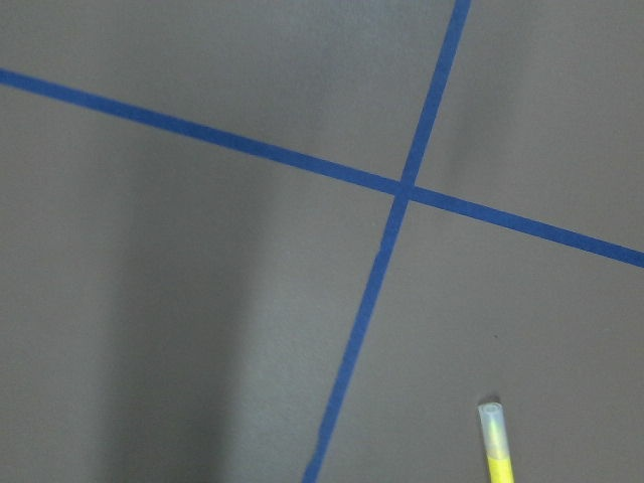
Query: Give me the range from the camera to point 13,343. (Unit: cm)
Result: About 31 cm
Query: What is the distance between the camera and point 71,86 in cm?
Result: About 30 cm
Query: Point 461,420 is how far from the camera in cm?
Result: About 33 cm
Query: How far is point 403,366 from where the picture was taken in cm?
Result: About 32 cm
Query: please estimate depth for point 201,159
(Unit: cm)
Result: About 30 cm
